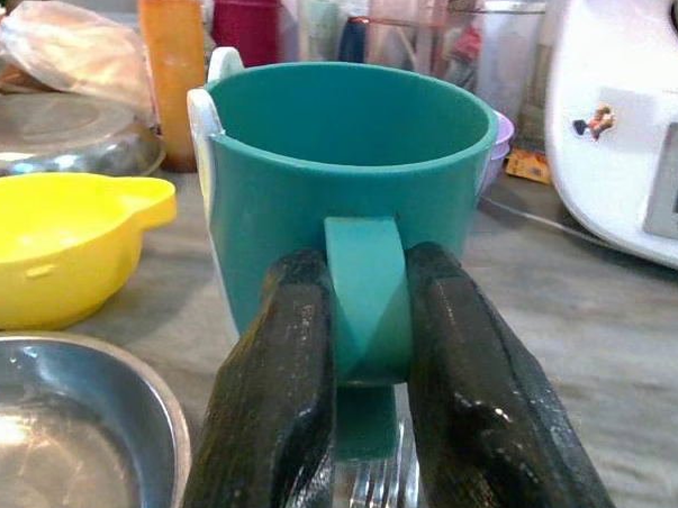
How far does point (161, 392) sit from point (616, 441)?
Options: 0.078 metres | 0.120 metres | 0.285 metres | 0.185 metres
Answer:
0.185 metres
How far does point (548, 132) sit from point (432, 70)?
Options: 0.094 metres | 0.156 metres
Answer:
0.156 metres
How far does point (128, 188) sit from point (146, 471)?
Options: 0.357 metres | 0.169 metres | 0.758 metres | 0.079 metres
Answer:
0.169 metres
Give me the range from the camera to point (548, 132).
Options: 0.179 metres | 0.333 metres
Answer:
0.333 metres
Please determine whether point (300, 223) is closer to the camera than point (128, 188).
Options: Yes | No
Answer:
Yes
Compute the depth of point (432, 70) in camera coordinates.
Options: 0.815 metres | 0.442 metres
Answer:
0.442 metres
